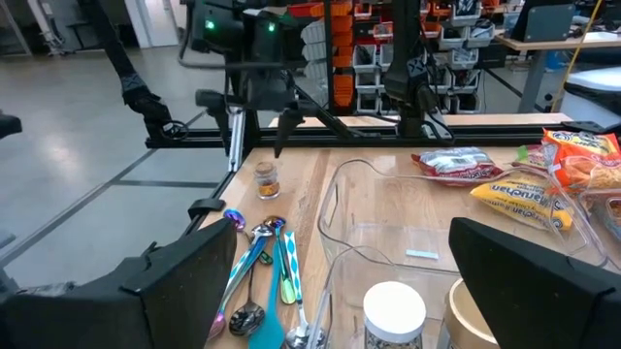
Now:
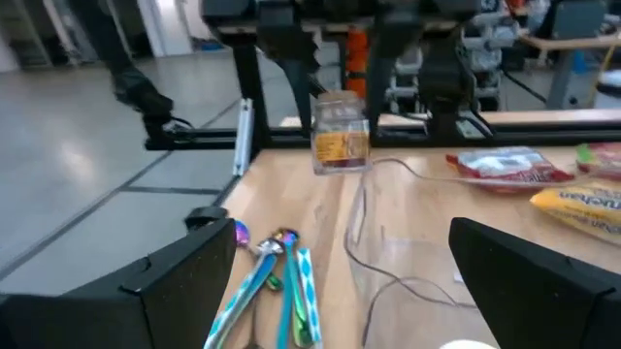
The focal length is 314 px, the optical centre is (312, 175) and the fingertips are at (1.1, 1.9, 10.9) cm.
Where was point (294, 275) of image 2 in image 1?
[281, 252]
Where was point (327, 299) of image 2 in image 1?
[308, 269]
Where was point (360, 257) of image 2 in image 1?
[334, 238]
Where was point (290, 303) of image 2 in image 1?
[278, 273]
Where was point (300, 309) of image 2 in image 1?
[286, 277]
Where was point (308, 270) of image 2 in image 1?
[292, 248]
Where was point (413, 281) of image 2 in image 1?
[376, 257]
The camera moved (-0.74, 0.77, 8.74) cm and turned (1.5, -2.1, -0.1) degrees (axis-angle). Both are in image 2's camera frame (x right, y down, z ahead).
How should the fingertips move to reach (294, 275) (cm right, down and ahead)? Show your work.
Same point in image 1: (281, 252)
Lens distortion: small
With the camera's turn undone = (281, 252) rotated by (-1.5, 2.1, 0.1) degrees = (292, 260)
Parallax in y = 260 - 275 = -15 px
Pixels from centre = 260 - 175 = 85 px
Depth = (focal length × move down - pixels from centre × move ahead) / parallax = (314 × 0.77 - 85 × 8.74) / (-15) = (241.78 - 742.9) / (-15) = -501.12 / (-15) = 33.4 cm
Right of the camera = (x - centre x) × depth / focal length = (294 - 312) × 33.4 / 314 = -1.9 cm
Down from the camera = (y - centre y) × depth / focal length = (275 - 175) × 33.4 / 314 = 10.6 cm
From the fingertips = (right, down, depth) - fingertips = (-1.9, 10.6, 33.4) - (1.1, 1.9, 10.9) = (-3.0, 8.7, 22.5) cm
Between the fingers? no
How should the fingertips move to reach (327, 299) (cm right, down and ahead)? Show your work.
Same point in image 1: (308, 269)
Lens distortion: small
With the camera's turn undone = (308, 269) rotated by (-1.5, 2.1, 0.1) degrees = (319, 278)
Parallax in y = 278 - 299 = -21 px
Pixels from centre = 278 - 175 = 103 px
Depth = (focal length × move down - pixels from centre × move ahead) / parallax = (314 × 0.77 - 103 × 8.74) / (-21) = (241.78 - 900.22) / (-21) = -658.44 / (-21) = 31.4 cm
Right of the camera = (x - centre x) × depth / focal length = (327 - 312) × 31.4 / 314 = 1.5 cm
Down from the camera = (y - centre y) × depth / focal length = (299 - 175) × 31.4 / 314 = 12.4 cm
From the fingertips = (right, down, depth) - fingertips = (1.5, 12.4, 31.4) - (1.1, 1.9, 10.9) = (0.4, 10.5, 20.5) cm
Between the fingers? no
